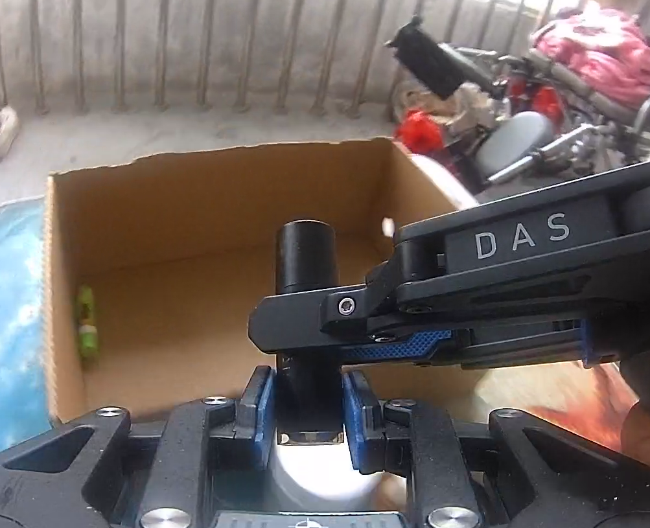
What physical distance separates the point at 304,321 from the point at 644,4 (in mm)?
1809

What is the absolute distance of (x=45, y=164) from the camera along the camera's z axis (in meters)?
1.20

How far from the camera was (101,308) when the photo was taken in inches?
13.89

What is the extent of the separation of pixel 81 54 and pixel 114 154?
1.328 ft

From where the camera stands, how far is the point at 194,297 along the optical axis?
0.38 metres

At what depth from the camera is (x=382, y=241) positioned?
457 millimetres

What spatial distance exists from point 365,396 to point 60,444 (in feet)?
0.23

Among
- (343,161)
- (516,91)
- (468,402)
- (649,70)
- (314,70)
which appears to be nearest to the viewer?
(468,402)

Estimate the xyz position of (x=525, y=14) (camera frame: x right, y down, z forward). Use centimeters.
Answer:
(77.7, -95.9, 158.4)

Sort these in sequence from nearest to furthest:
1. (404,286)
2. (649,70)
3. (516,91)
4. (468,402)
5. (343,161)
(404,286) → (468,402) → (343,161) → (649,70) → (516,91)

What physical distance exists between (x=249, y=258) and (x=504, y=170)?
784 millimetres

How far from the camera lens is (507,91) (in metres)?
1.39

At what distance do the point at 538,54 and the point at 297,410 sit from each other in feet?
4.60

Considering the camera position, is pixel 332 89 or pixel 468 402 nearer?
pixel 468 402

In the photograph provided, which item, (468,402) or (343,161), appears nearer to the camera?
(468,402)

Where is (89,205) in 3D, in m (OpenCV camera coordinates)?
(-0.173, -0.043, 0.326)

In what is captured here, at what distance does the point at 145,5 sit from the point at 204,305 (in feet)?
4.32

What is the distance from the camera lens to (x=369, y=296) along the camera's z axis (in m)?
0.11

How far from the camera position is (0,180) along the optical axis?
3.668 ft

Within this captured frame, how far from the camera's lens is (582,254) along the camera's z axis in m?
0.07

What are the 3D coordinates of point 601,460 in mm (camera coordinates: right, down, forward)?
(50, 35, 71)

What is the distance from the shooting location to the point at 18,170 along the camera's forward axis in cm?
115.7
